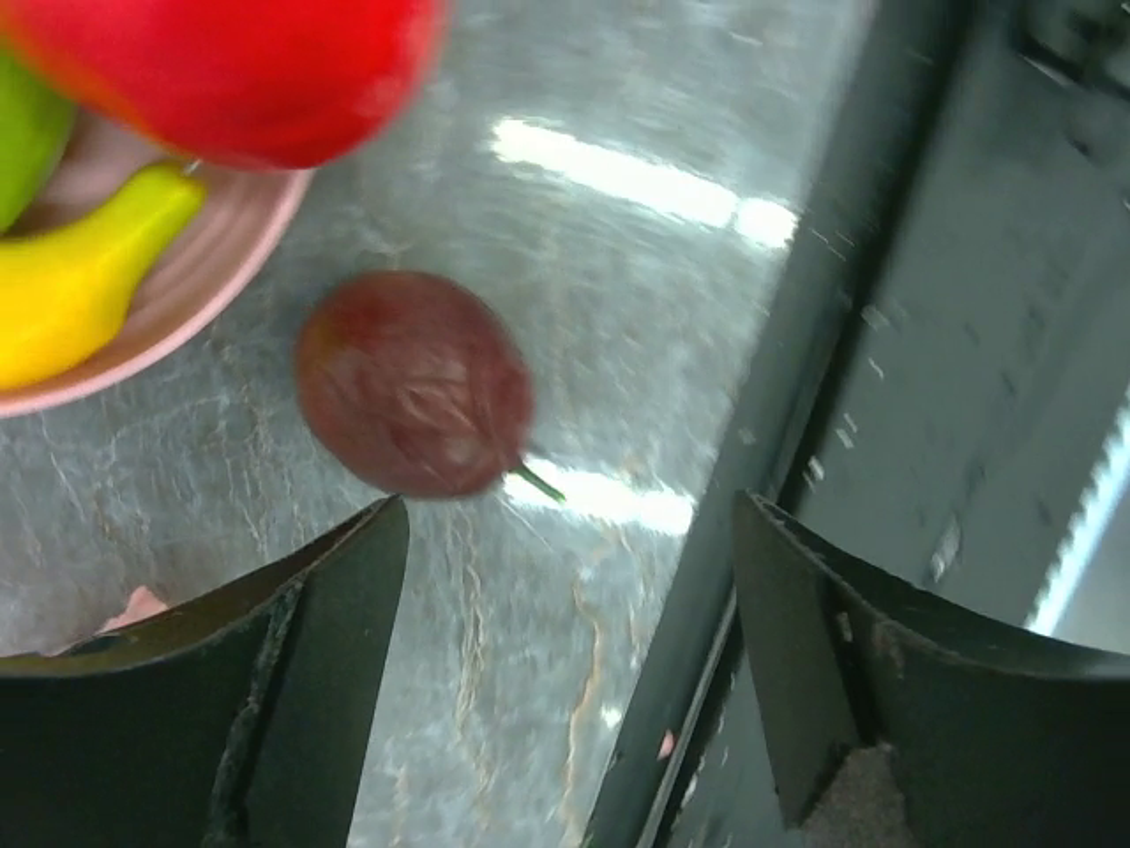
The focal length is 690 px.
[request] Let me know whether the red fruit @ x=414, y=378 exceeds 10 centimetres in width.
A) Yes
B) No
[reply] B)
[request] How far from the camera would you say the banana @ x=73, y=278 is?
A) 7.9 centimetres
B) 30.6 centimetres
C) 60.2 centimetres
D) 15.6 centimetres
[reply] D)
